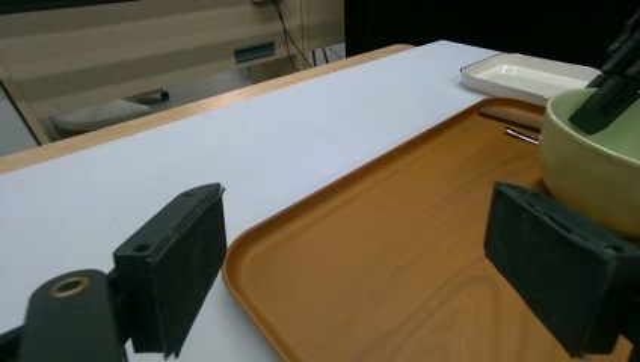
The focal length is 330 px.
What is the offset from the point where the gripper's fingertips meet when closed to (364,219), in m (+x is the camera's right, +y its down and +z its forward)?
(0.022, 0.021, 0.126)

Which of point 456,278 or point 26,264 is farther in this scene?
point 26,264

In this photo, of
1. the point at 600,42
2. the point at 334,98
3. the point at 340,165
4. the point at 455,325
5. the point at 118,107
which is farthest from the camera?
the point at 118,107

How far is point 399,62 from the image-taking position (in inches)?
21.75

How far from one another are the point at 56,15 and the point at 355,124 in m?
1.181

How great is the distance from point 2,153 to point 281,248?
1.326m

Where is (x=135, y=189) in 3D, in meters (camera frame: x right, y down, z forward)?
(-0.162, 0.007, 0.284)

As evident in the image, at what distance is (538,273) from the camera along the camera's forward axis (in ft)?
0.250

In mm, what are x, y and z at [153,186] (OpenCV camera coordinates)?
(-147, 5, 287)

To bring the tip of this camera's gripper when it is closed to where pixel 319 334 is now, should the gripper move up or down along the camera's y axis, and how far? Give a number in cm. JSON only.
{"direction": "down", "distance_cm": 7.3}

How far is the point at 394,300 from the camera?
18.5 cm

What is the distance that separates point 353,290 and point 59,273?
0.191 meters

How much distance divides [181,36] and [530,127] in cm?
131.4

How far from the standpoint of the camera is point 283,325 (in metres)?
0.175

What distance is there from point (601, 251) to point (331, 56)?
1942mm

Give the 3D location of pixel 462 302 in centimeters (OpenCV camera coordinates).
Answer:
(7.9, 6.8, 18.2)

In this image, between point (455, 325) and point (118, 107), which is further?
point (118, 107)

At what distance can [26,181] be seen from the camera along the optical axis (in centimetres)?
29.9

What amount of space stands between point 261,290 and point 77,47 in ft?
4.268

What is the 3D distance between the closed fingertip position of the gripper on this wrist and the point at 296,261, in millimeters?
109

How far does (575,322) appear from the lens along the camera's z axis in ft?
0.218

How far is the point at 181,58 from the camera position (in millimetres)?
1323

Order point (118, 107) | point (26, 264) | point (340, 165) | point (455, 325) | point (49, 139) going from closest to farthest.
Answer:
point (455, 325) < point (26, 264) < point (340, 165) < point (49, 139) < point (118, 107)

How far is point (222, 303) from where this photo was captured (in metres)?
0.190

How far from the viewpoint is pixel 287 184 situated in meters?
0.282

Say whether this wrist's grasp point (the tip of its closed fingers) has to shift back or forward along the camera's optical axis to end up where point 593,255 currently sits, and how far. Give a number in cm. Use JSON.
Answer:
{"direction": "back", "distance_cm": 5.2}

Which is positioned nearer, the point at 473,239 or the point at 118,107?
the point at 473,239
